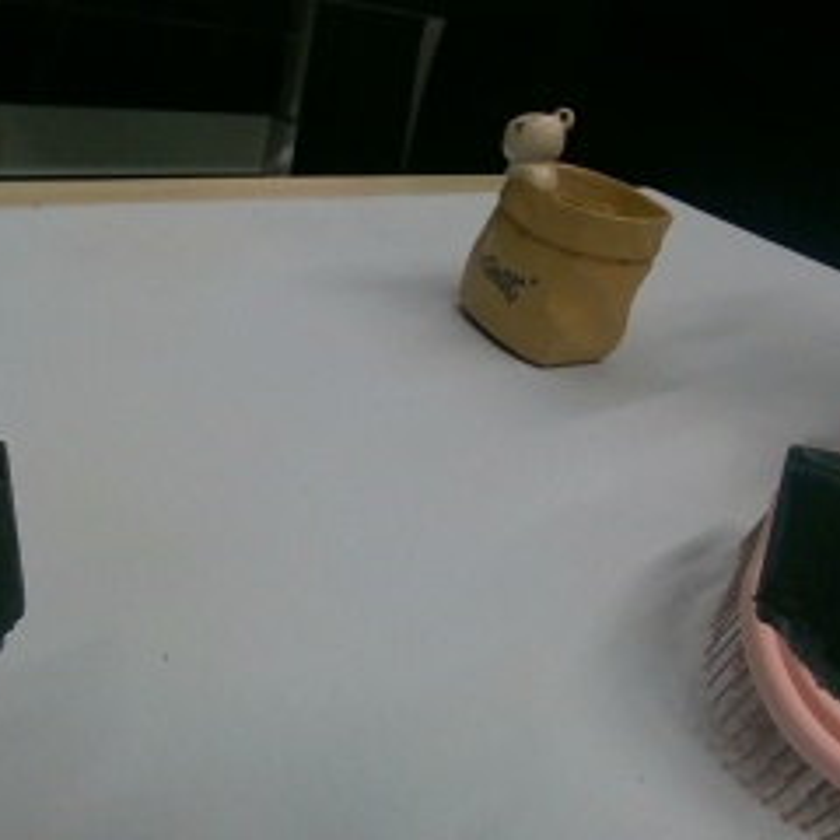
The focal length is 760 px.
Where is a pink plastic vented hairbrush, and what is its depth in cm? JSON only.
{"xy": [810, 757], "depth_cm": 17.5}
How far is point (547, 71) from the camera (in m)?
1.529
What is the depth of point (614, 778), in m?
0.186
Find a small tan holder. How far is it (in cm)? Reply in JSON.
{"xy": [565, 246], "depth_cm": 33.3}
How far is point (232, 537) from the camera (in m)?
0.229
